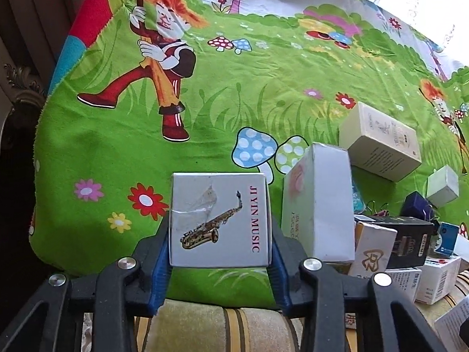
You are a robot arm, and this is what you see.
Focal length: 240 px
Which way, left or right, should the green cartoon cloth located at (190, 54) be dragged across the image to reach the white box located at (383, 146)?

right

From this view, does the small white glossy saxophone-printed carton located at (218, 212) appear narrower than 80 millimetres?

yes

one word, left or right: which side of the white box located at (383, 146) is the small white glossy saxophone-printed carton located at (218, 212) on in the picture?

left

